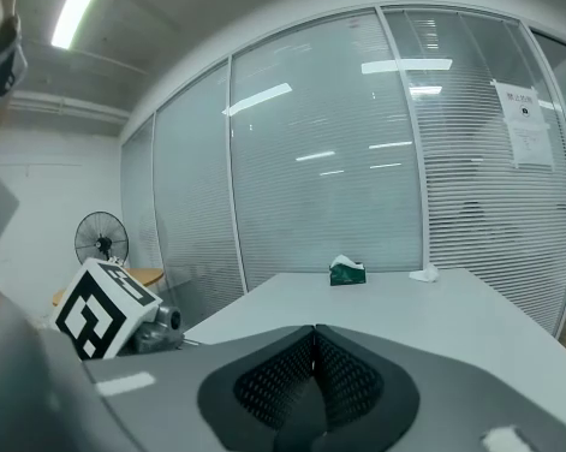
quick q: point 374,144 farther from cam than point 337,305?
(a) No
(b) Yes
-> b
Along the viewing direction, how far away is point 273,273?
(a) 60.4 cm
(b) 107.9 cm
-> b
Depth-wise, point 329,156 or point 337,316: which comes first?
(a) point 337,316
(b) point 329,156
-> a
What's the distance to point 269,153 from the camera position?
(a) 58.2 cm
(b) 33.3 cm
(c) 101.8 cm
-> c
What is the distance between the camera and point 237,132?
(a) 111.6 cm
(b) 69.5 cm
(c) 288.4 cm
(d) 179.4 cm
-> a
